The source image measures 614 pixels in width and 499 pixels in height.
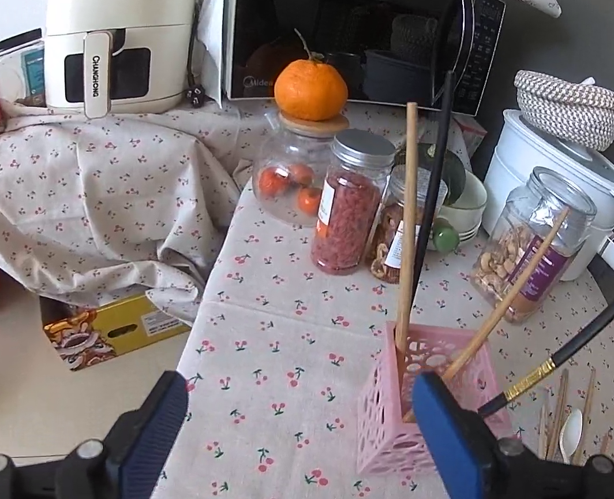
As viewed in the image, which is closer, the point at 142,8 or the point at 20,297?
the point at 142,8

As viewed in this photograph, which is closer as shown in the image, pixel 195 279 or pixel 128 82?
pixel 128 82

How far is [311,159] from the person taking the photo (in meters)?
0.400

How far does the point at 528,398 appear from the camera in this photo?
0.285 metres

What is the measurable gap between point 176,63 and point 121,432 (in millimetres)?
513

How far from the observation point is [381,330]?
0.333m

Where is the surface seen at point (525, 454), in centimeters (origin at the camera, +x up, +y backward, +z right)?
(-4.9, -6.5, 5.5)

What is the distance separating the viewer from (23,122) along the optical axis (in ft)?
1.277

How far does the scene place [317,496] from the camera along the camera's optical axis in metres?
0.206

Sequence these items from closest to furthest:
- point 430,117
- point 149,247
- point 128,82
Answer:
1. point 128,82
2. point 149,247
3. point 430,117

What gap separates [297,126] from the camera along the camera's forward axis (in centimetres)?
38.0

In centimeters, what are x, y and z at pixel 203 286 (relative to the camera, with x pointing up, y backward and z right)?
(-6.1, -58.3, -17.6)

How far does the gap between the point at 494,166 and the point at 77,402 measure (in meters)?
0.792

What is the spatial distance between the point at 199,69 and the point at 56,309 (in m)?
0.460

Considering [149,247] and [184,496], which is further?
[149,247]

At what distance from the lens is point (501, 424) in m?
0.164

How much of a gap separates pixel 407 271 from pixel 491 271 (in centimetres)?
26.1

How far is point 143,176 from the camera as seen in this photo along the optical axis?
0.447 meters

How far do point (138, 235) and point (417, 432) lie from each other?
497 millimetres

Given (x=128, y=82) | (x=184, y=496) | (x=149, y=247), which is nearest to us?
(x=184, y=496)

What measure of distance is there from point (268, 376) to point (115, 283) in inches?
14.88

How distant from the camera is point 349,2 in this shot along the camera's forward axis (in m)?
0.392

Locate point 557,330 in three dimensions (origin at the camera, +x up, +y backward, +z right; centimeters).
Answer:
(-9.4, -36.1, 32.1)
